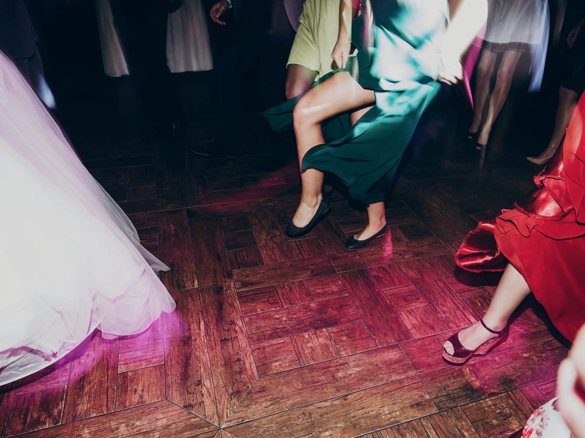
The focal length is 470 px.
Query: Depth-wise, the flowing green skirt located at x=368, y=135 or the black flat shoe located at x=313, y=222: which comes first?
Result: the flowing green skirt
Query: I'm about to grab the flowing green skirt located at x=368, y=135. How wide is it? No need to be exact.
Result: 2 ft
Query: For the black flat shoe located at x=313, y=222, is its width over 0.2 ft? Reply YES or NO.
Result: YES
